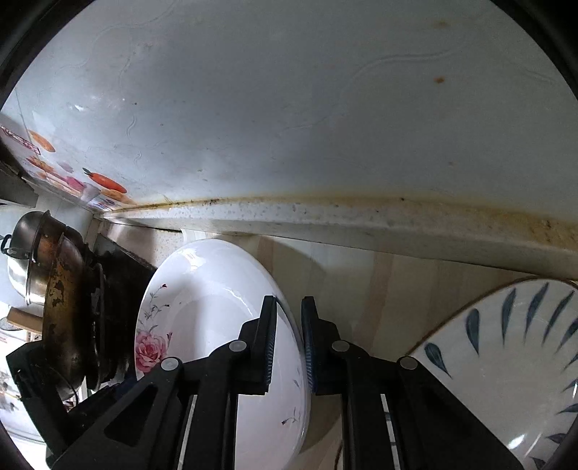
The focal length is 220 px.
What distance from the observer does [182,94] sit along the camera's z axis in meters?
0.049

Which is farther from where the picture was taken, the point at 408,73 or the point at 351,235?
the point at 351,235

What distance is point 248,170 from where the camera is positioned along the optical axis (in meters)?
0.094

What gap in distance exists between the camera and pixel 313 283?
0.140 metres

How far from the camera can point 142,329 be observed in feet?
0.576

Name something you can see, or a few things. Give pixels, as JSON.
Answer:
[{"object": "leaf-patterned plate", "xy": [506, 364]}, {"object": "steel pot", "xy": [25, 253]}]

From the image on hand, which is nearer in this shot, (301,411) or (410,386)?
(410,386)

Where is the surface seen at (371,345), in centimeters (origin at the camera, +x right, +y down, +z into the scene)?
(4.7, 5.6, 11.0)

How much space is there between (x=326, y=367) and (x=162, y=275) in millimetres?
169

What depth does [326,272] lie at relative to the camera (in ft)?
0.450

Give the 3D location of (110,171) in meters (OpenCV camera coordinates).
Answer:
(-0.144, -0.060, 0.130)

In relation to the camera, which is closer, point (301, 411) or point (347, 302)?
point (301, 411)

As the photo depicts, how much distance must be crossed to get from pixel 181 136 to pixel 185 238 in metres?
0.179

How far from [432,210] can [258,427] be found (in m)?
0.167

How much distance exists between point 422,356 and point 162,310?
21.4cm

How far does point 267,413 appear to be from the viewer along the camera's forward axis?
0.117 m

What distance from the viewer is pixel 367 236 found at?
10.6 cm

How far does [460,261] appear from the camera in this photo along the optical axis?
9.6 cm
